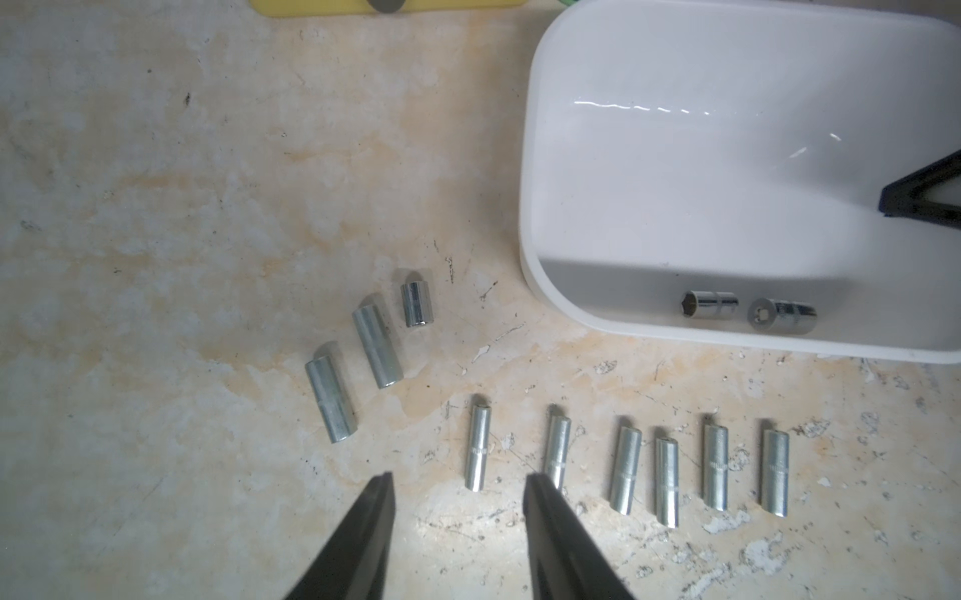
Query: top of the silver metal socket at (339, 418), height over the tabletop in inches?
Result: Its top is 0.6 in up.
